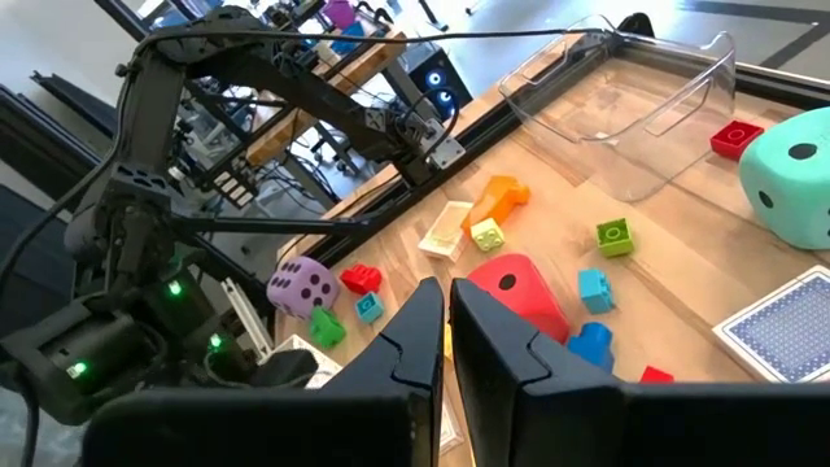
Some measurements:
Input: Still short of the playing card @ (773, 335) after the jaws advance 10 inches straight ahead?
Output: No.
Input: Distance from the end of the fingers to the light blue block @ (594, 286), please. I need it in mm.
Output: Approximately 332 millimeters.
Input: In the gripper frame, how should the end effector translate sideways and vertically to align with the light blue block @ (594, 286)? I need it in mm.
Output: 160 millimeters right / 132 millimeters down.
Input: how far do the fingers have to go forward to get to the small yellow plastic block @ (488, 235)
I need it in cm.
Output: Approximately 40.9 centimeters.
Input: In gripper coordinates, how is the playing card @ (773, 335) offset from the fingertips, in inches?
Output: 9.9 inches right / 4.8 inches down / 6.4 inches forward.
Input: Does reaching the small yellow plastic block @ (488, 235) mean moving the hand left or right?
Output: Right.
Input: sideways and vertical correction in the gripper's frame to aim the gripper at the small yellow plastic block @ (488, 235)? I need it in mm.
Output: 85 millimeters right / 139 millimeters down.
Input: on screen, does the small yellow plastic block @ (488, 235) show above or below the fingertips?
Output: Above.
